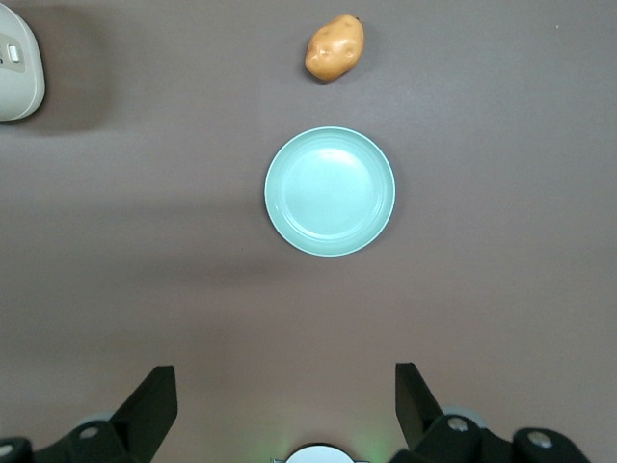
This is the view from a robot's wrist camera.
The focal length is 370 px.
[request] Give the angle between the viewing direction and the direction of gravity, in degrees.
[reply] 13
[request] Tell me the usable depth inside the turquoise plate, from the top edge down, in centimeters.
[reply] 1.1
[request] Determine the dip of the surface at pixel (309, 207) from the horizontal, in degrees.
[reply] 1
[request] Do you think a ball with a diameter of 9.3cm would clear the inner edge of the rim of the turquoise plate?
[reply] Yep.
